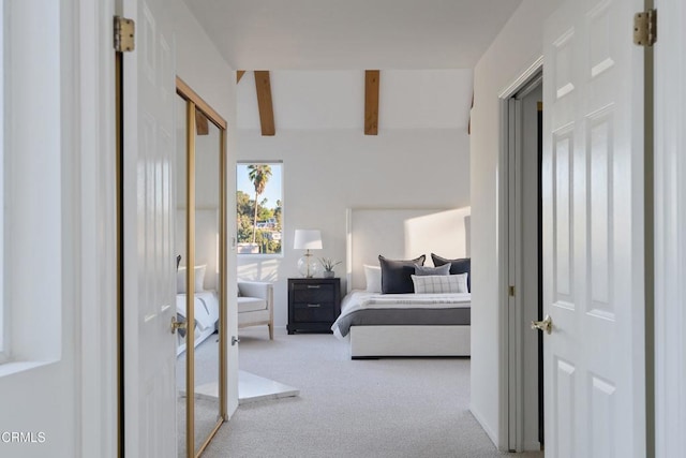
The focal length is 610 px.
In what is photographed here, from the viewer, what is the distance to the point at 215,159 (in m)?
3.93

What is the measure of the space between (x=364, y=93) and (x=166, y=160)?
5.65m

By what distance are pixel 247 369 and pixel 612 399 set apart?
4.34 meters

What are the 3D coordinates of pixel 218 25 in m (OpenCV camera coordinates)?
(-0.69, -1.13, 3.39)

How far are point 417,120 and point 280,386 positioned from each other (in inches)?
171

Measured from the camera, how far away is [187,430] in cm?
319

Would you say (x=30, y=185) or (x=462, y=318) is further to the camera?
(x=462, y=318)

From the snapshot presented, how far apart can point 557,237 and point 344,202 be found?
5925 millimetres

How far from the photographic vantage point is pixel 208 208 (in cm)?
369

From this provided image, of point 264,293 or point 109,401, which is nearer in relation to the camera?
point 109,401

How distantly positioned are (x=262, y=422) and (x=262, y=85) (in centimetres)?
448

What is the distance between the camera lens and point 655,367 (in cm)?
155

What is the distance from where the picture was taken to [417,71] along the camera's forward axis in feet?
24.5

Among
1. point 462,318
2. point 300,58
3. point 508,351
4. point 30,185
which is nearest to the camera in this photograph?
point 30,185

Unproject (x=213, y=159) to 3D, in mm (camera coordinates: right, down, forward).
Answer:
(-819, -442, 3865)

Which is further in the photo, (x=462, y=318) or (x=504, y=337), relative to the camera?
(x=462, y=318)

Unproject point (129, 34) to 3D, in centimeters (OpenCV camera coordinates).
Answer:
(-59, -53, 168)

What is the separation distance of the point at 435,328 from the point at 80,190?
15.8 ft

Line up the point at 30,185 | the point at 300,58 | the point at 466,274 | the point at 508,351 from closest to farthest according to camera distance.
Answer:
the point at 30,185 → the point at 508,351 → the point at 300,58 → the point at 466,274

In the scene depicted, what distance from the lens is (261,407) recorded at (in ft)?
14.6

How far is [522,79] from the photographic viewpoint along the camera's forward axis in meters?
3.10

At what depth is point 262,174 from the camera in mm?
8047

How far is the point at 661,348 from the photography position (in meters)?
1.52
